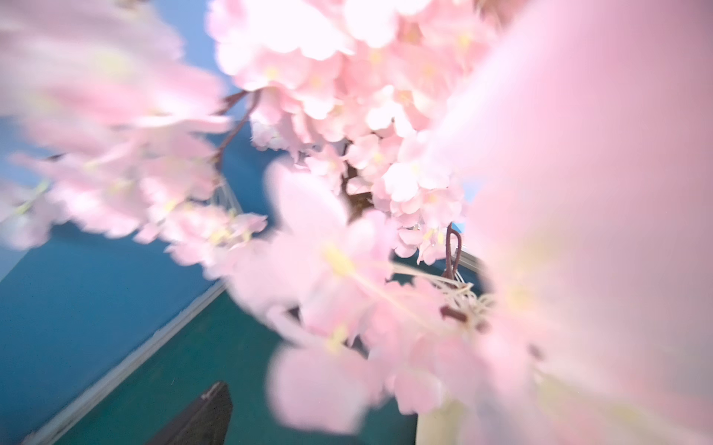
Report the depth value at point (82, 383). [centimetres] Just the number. 24.3
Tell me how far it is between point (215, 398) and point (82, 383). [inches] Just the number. 11.4
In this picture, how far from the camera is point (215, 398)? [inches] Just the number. 3.2
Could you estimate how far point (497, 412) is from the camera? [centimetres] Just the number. 7.5
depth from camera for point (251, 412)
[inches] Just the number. 10.4
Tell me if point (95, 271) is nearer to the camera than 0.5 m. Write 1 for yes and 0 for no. 1
